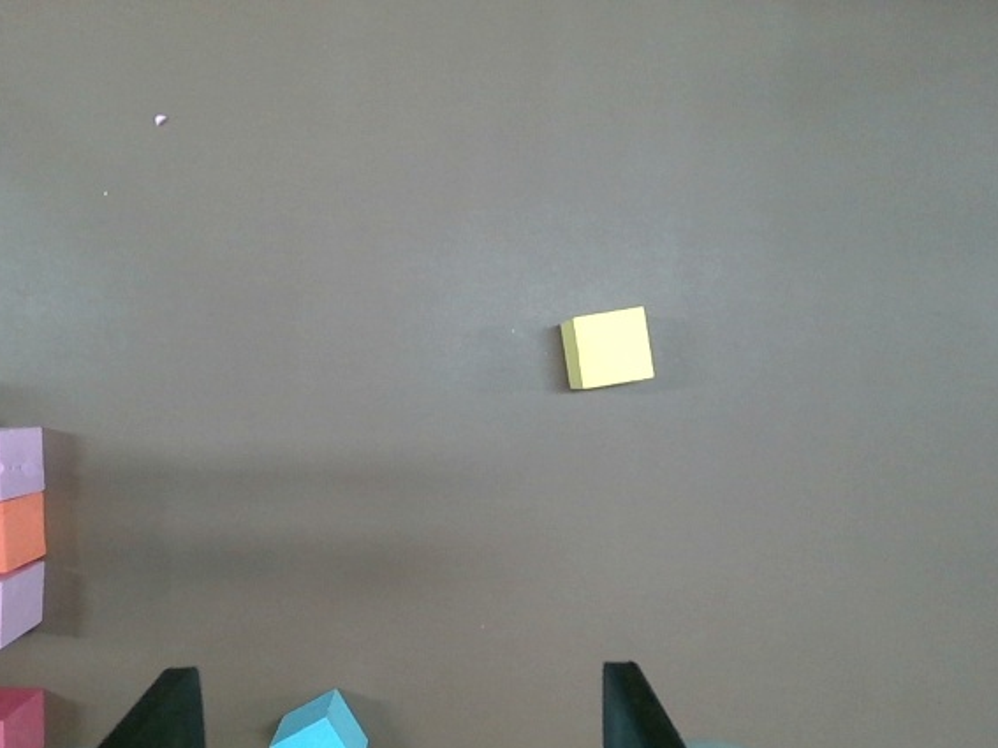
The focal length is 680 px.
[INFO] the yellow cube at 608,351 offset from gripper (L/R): 14.2 centimeters right.
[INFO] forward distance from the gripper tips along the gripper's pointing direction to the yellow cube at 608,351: 39.5 centimeters.
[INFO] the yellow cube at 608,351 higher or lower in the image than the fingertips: Higher.
